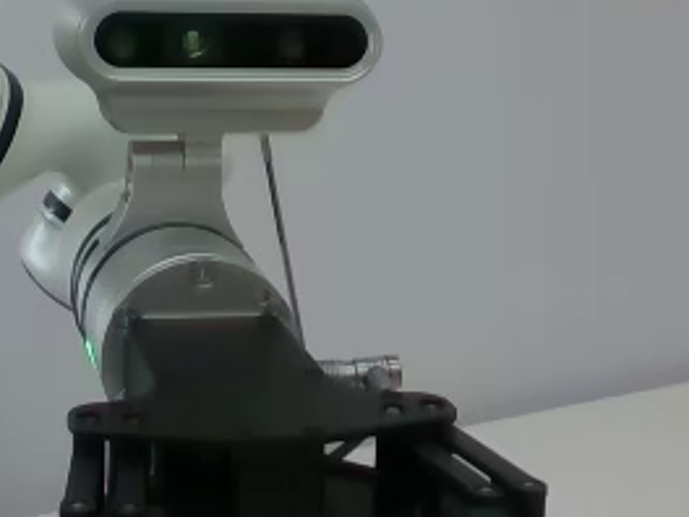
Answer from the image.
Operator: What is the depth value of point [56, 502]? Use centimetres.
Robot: I'd say 89.0 centimetres.
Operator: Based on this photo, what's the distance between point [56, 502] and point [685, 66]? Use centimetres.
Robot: It's about 43.1 centimetres.
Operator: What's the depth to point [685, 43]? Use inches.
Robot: Point [685, 43] sits about 35.9 inches away.
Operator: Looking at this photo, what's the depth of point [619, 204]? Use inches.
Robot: Its depth is about 36.1 inches.
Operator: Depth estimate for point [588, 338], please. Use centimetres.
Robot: Estimated at 92.4 centimetres.
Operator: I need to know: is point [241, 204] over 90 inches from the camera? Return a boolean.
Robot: false
